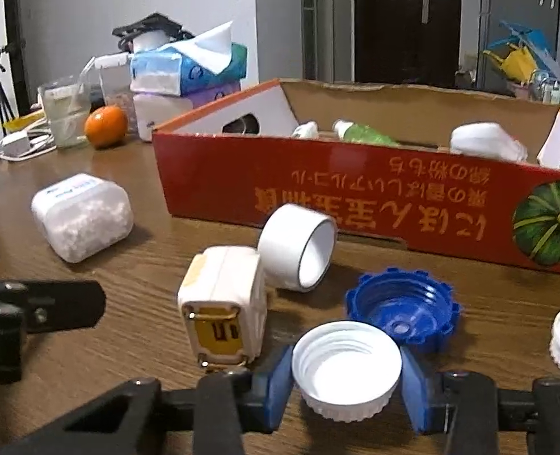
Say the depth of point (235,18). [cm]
262.2 cm.
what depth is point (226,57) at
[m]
0.525 m.
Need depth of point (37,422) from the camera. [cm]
16.4 cm.
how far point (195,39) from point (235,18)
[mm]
2405 mm.
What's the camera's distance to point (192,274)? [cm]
19.1 cm.
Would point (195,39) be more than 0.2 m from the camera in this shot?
Yep.
